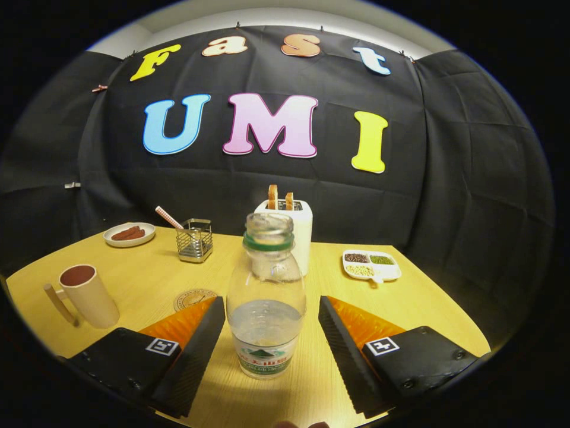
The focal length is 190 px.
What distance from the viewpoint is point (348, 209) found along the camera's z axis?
2.408ft

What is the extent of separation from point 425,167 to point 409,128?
222mm

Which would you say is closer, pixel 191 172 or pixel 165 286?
pixel 165 286

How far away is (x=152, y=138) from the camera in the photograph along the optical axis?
0.646 meters

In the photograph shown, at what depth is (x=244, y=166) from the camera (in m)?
0.688

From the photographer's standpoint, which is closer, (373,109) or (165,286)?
(165,286)

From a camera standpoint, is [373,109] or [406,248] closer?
[373,109]

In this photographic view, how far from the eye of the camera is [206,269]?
1.373 feet

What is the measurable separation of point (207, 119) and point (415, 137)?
923mm

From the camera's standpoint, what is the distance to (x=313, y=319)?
0.276 metres

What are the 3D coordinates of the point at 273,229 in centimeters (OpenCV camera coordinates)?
(-0.6, 1.0, 10.7)

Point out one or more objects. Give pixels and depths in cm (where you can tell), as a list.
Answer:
- beige cup [88,293]
- wooden table [423,302]: 29.8 cm
- white toaster [299,229]: 38.4 cm
- wire holder [195,241]
- clear plastic bottle [266,297]
- round coaster [192,299]: 29.6 cm

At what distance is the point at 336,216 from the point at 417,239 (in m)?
0.462

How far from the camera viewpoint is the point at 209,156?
0.675 meters

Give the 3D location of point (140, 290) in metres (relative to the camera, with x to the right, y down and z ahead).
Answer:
(-0.289, 0.175, 0.281)

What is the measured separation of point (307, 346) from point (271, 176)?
24.28 inches

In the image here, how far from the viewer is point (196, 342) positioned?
7.2 centimetres

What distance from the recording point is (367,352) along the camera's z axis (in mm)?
62
